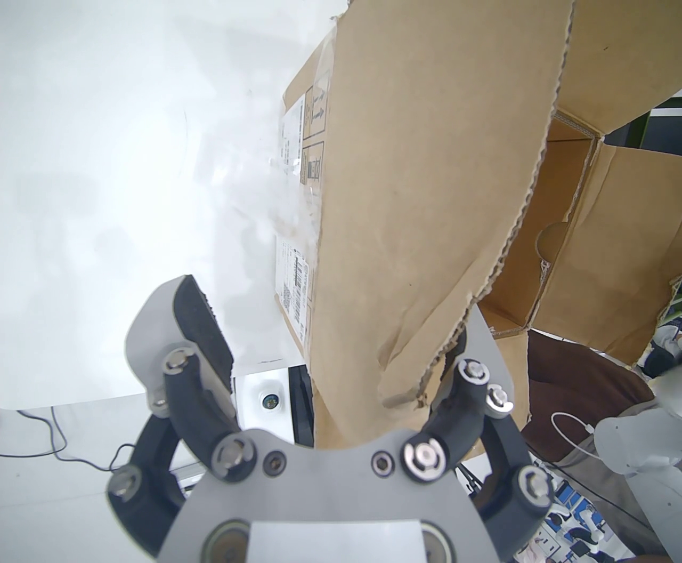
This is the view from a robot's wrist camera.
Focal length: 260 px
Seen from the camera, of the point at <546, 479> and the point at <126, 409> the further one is the point at <126, 409>.
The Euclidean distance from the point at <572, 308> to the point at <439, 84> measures 36.9 centimeters.
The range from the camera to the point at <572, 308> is 30.7 centimeters.
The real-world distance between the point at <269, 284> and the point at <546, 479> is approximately 31.6 centimeters.
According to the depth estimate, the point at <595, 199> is 26.8 centimeters from the camera.
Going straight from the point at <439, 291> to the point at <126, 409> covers 126.0 centimeters.
